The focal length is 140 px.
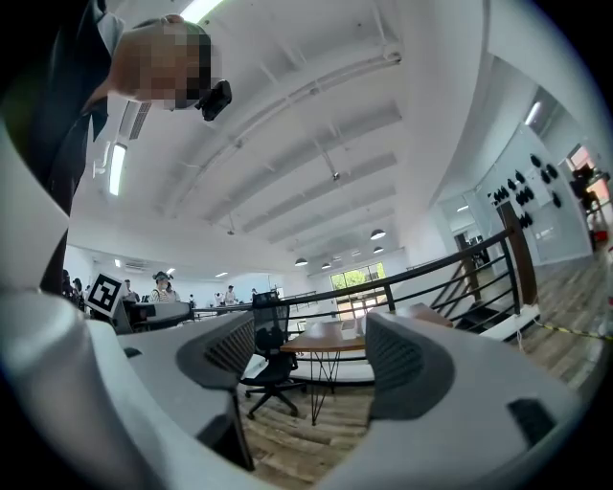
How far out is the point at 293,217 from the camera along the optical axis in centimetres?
524.7

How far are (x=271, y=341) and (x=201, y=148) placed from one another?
2999mm

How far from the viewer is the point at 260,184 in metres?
3.206

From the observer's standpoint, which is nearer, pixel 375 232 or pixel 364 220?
pixel 375 232

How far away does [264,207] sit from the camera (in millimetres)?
4371

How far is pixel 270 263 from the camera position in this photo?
619.1cm

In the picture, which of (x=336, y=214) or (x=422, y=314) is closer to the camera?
(x=422, y=314)

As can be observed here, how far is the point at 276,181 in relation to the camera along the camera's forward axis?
3085 mm

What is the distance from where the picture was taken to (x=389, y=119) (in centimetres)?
203.3

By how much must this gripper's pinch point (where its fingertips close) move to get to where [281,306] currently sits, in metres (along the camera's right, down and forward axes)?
(-0.277, 0.687, 1.419)

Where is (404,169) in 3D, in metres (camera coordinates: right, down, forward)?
(2.556, -1.857, 3.094)

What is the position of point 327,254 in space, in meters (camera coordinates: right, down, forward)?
(1.032, 0.644, 7.086)

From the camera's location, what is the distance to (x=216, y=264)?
4.400 meters

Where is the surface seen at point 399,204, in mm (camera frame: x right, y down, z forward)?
(3469, -1369, 4713)

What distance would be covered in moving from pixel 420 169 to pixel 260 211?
4498 mm

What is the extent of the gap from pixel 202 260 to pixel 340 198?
16.291ft

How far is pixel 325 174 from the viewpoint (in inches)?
141.05

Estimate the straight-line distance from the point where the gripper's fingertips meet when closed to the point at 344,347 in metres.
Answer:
0.784

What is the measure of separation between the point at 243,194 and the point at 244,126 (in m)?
1.873

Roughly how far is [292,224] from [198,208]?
3360 mm

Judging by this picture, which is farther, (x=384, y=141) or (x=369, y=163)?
(x=369, y=163)

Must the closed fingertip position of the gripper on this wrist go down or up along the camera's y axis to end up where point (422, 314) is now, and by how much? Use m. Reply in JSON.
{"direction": "down", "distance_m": 0.420}

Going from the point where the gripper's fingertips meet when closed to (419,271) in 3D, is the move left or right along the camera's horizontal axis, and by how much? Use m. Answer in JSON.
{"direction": "right", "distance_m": 1.060}

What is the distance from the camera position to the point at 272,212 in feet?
15.524

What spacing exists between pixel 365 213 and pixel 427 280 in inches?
155.47

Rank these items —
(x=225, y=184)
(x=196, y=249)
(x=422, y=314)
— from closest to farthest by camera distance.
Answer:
(x=422, y=314) → (x=225, y=184) → (x=196, y=249)

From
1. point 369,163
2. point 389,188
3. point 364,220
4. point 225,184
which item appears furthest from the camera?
point 364,220
